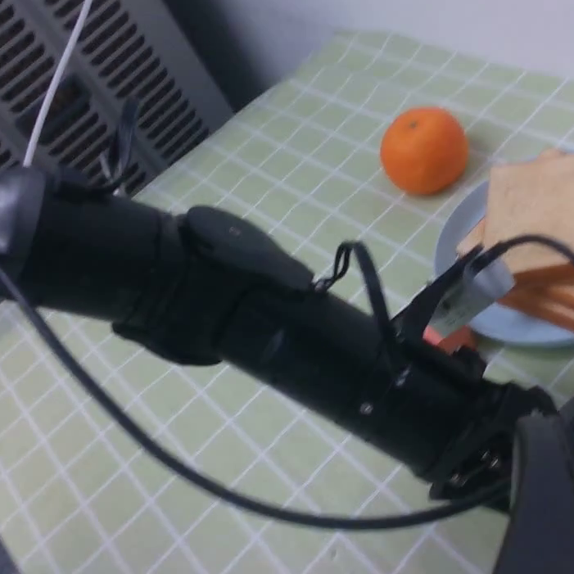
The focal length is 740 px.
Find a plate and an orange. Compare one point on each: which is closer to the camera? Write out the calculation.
Plate: pixel (506, 325), depth ≈ 53.7 cm
Orange: pixel (422, 142), depth ≈ 62.5 cm
Compare the depths: 53.7 < 62.5
Closer: plate
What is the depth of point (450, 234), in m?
0.60
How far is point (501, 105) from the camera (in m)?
0.70
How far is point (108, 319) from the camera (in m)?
0.34
